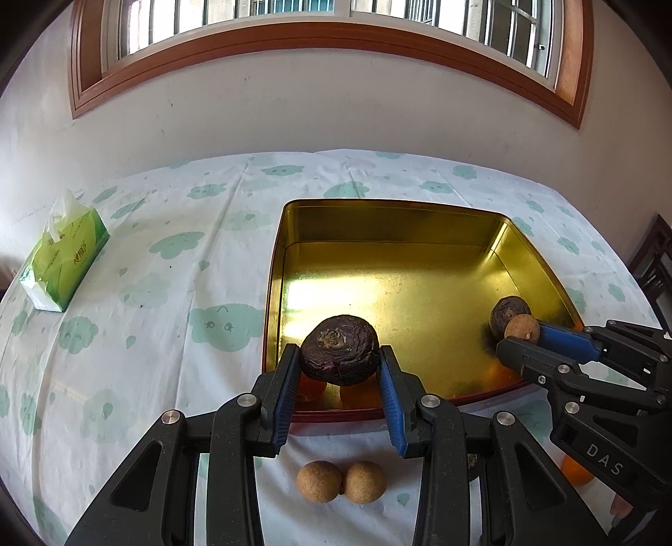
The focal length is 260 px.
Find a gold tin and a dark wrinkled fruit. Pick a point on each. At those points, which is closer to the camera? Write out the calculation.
Gold tin: pixel (399, 219), depth ≈ 23.5 cm
Dark wrinkled fruit: pixel (339, 350), depth ≈ 10.6 cm
Comparison: 10.6 < 23.5
Answer: dark wrinkled fruit
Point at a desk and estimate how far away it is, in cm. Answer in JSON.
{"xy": [139, 269], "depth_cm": 21.7}
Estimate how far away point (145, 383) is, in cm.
14.1
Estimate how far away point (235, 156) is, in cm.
41.4
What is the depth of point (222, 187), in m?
0.33
